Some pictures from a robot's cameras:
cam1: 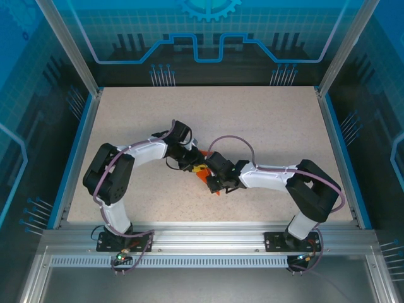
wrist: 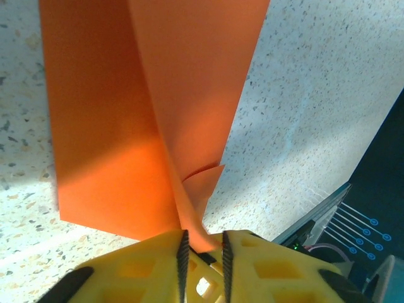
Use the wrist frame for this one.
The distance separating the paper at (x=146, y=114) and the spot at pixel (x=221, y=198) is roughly 0.112 metres.
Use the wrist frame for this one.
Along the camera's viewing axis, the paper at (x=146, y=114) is 0.104 metres out.
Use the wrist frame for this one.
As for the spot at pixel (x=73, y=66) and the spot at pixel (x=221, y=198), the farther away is the spot at pixel (x=221, y=198).
